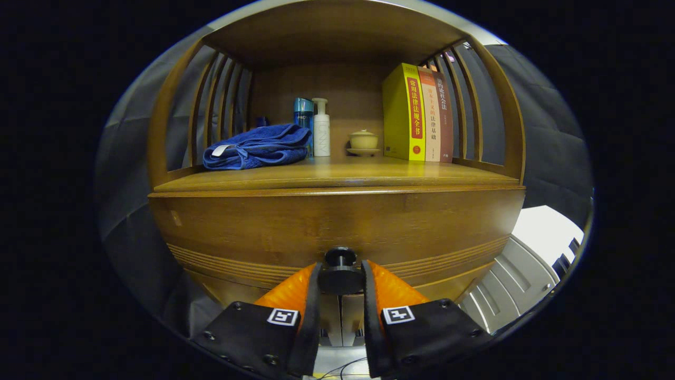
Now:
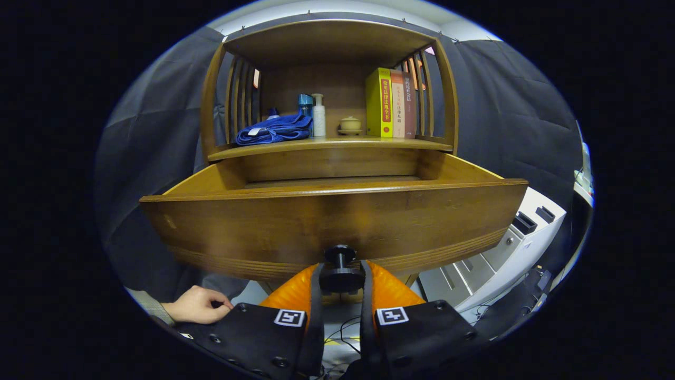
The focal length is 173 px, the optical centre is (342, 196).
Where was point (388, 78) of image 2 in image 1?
[417, 77]
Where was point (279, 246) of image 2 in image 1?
moved
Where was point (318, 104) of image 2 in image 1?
[321, 113]
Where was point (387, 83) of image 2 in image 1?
[415, 84]
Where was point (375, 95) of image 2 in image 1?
[399, 100]
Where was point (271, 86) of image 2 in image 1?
[263, 90]
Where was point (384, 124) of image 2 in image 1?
[413, 142]
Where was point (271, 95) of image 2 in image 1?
[263, 102]
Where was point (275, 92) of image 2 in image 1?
[268, 97]
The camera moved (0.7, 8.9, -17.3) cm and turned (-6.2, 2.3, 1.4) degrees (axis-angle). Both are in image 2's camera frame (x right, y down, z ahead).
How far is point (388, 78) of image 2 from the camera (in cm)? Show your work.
In image 1: (417, 77)
Lens distortion: too large to triangulate
Depth ≈ 43.7 cm
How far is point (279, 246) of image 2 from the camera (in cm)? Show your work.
In image 1: it moved, so can't triangulate
Depth ≈ 15.3 cm
